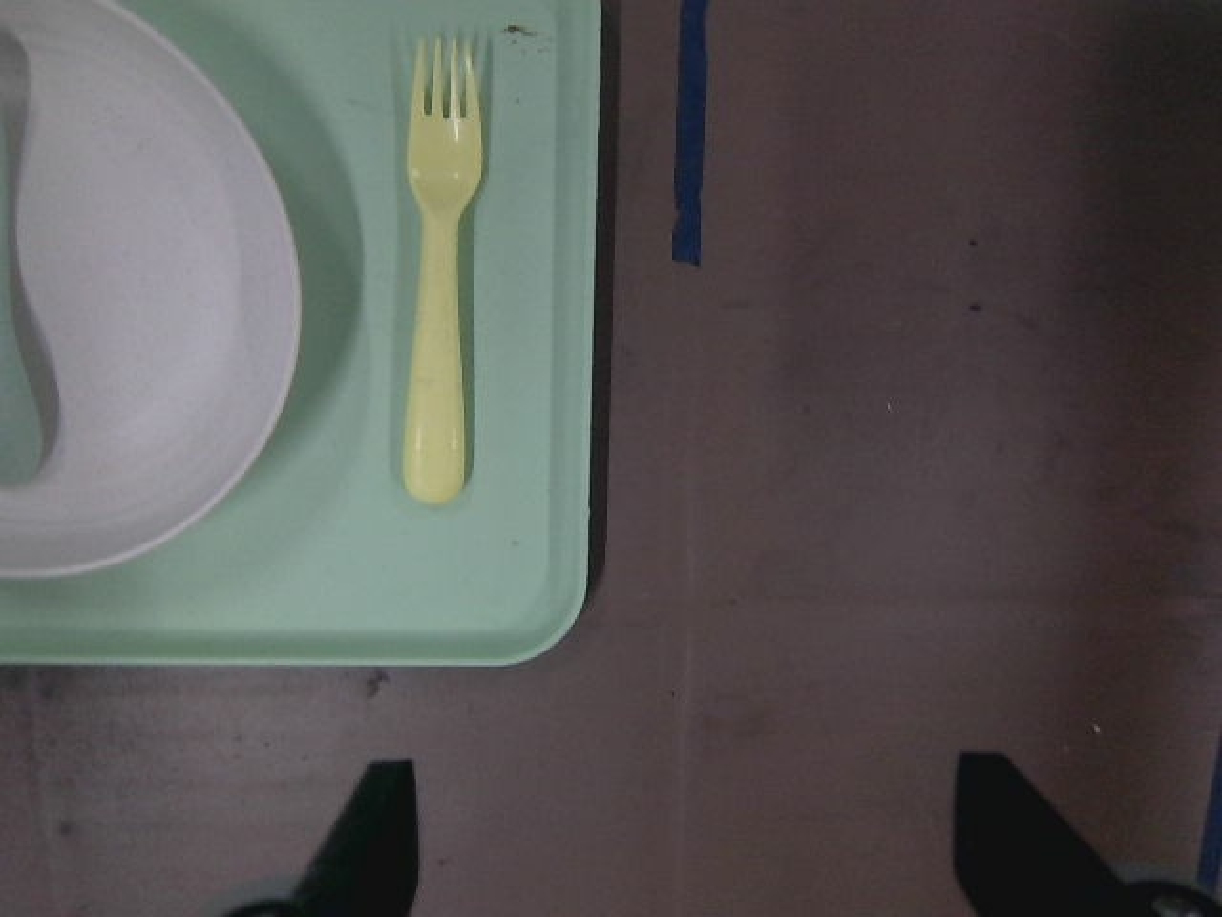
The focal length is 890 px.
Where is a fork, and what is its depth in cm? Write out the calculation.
Pixel: (443, 125)
Opposite edges: (440, 503), (446, 54)
Apparent size = sqrt((446 - 440)^2 + (503 - 54)^2) = 449 px
Physical size ≈ 15.7 cm
Depth = focal length * physical size / apparent size = 890 * 15.7 / 449 = 31.1 cm
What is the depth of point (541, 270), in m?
0.318
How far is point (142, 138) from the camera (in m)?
0.298
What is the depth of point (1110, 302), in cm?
33.3
